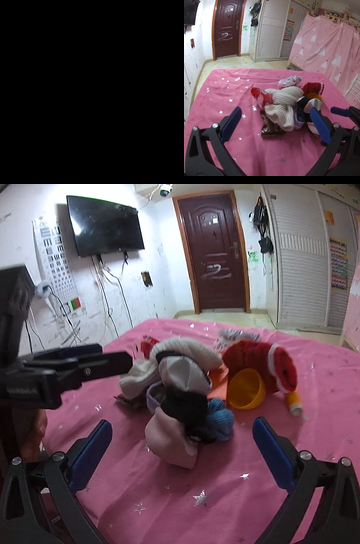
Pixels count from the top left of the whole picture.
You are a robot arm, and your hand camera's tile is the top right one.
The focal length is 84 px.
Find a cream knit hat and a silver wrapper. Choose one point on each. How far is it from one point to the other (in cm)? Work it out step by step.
Cream knit hat: pixel (285, 105), depth ≈ 14.9 cm
Silver wrapper: pixel (289, 81), depth ≈ 24.3 cm
Gap in the image plane ≈ 5.4 cm
Depth gap = 24.3 - 14.9 = 9.4 cm
Distance = √(gap in the image plane² + depth gap²) = √(5.4² + 9.4²) = 10.8 cm
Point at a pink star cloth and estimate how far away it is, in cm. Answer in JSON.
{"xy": [223, 97], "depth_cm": 19.3}
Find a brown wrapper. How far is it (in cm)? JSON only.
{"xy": [270, 128], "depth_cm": 14.3}
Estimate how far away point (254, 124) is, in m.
0.158
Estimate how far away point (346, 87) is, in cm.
102.7
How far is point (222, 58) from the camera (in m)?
2.106
